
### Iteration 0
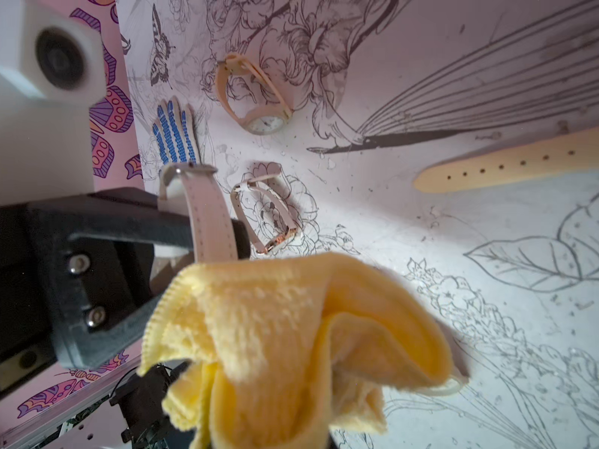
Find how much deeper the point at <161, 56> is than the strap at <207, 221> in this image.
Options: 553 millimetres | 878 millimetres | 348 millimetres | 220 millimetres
220 millimetres
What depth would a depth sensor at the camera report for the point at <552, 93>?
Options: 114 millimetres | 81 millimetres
114 millimetres

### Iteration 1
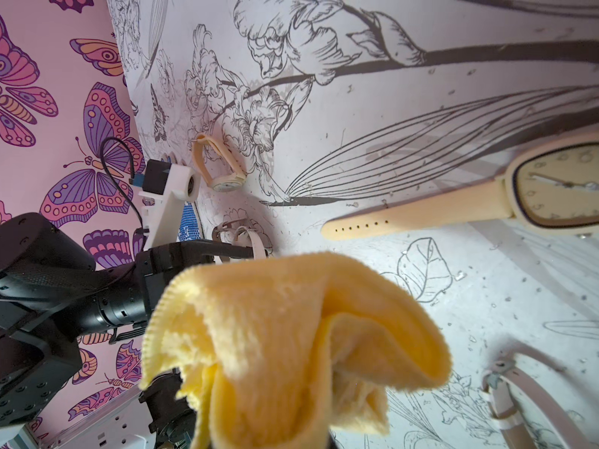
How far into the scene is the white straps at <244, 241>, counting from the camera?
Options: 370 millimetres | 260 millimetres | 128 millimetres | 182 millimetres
260 millimetres
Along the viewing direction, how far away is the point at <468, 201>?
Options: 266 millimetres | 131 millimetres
131 millimetres
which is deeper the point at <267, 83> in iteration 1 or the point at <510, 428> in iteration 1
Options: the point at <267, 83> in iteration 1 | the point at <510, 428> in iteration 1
the point at <267, 83> in iteration 1
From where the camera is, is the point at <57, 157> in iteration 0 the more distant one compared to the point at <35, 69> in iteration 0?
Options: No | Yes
Yes

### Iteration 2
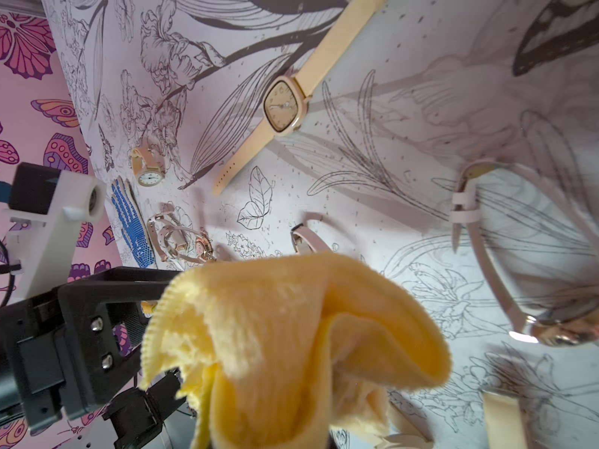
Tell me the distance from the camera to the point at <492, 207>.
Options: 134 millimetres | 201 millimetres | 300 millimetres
134 millimetres
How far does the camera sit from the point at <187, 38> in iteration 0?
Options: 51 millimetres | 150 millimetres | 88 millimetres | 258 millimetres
258 millimetres
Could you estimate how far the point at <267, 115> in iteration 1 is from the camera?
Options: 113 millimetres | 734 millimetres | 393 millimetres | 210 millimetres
210 millimetres
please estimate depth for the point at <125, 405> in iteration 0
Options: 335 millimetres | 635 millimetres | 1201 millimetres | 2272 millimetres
335 millimetres
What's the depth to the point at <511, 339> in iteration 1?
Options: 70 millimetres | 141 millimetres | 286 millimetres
141 millimetres
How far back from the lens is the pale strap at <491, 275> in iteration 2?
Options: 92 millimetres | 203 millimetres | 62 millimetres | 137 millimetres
137 millimetres
